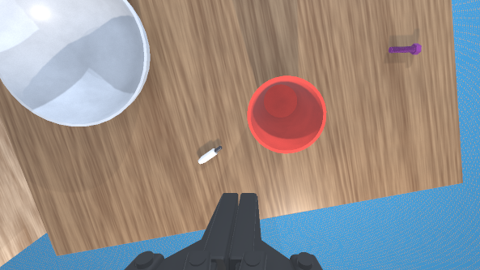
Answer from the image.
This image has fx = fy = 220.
From the current fingertip position, the bowl at column 68, row 45 is reached by moving 9.6in left, 3.8in up and 8.0in forward.
The remaining forward travel before the fingers are even with pixel column 114, row 89 is 7.9in.
The off-center distance of the plug at column 209, row 155 from the gripper centerline is 2.6in left.
In the tool frame, the up-or-down offset from the tool line to pixel column 114, row 89 is 1.5in up.
